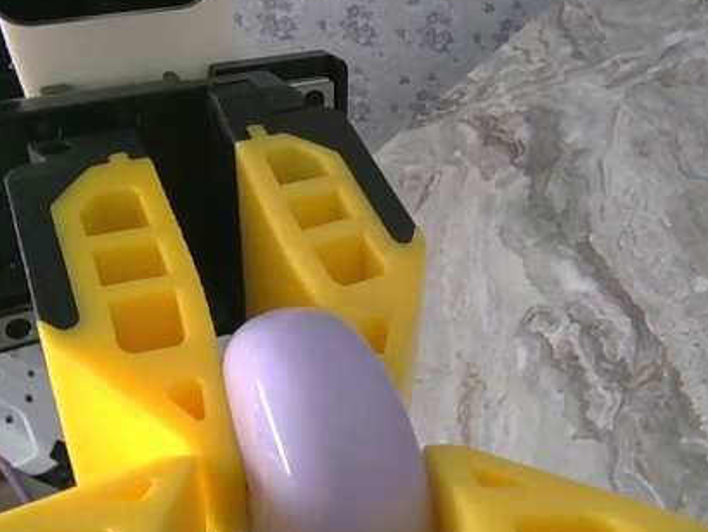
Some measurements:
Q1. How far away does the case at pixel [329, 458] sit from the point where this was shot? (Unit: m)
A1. The depth is 0.079 meters.

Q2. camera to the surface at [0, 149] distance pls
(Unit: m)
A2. That's 0.129 meters.

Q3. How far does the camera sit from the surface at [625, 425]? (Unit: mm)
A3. The camera is 393 millimeters from the surface at [625, 425].

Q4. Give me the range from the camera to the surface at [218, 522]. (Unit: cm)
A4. 9.3 centimeters.

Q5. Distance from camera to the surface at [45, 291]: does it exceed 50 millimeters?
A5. Yes

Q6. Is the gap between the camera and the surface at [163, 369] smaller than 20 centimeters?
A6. Yes

